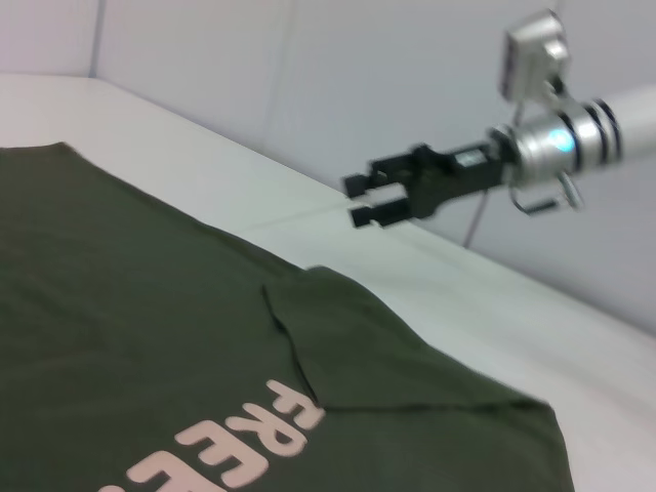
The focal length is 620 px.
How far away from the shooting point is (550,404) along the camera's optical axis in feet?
1.820

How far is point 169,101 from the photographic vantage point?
1.094 meters

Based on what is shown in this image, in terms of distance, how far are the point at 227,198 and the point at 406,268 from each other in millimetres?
241

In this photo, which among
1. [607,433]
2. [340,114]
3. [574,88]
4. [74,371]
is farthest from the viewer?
[340,114]

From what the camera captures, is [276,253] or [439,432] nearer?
[439,432]

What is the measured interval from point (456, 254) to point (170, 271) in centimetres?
44.0

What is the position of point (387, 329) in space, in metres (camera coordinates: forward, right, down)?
(0.561, 0.060, 0.072)

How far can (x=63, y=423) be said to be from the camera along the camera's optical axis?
356 mm

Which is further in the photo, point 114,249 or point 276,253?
point 276,253

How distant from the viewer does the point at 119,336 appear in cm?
44.8

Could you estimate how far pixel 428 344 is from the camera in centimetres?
56.3

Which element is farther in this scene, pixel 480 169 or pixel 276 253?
pixel 276 253

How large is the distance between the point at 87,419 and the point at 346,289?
0.300 m

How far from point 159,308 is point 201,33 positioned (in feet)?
2.208

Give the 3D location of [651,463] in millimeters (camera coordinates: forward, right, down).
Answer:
(514, 270, 175)

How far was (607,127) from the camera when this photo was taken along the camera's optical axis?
529mm

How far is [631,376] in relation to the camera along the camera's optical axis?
661mm

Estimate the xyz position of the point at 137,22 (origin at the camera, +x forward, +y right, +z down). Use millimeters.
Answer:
(1082, -315, -392)

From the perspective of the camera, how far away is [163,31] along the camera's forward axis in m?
1.064

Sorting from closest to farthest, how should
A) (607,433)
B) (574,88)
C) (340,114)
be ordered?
(607,433)
(574,88)
(340,114)

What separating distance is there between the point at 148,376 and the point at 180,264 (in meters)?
0.175

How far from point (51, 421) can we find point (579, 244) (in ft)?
2.255

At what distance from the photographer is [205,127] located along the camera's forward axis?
1073 mm
